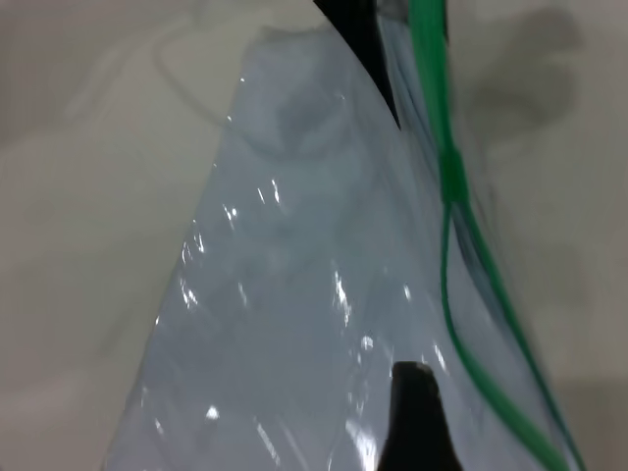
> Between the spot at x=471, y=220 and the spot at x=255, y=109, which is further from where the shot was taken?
The spot at x=255, y=109, by depth.
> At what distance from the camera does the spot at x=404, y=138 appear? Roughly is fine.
I'd estimate 30 centimeters.
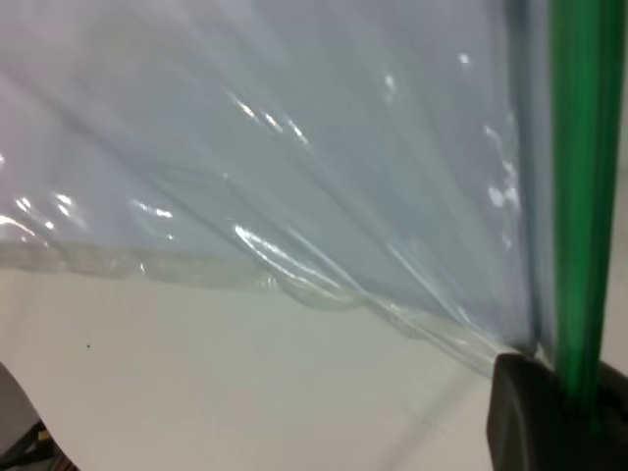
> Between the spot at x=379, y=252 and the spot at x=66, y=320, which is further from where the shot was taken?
The spot at x=66, y=320, by depth.
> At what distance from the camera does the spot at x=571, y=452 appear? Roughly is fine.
I'd estimate 10 centimeters.
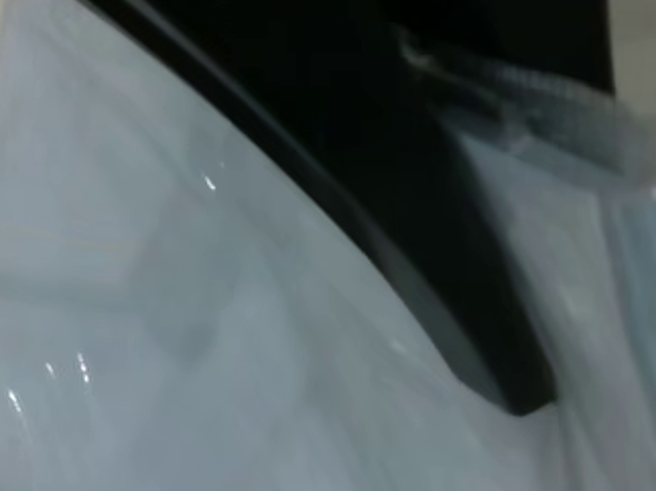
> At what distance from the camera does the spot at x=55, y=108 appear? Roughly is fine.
I'd estimate 30 centimeters.
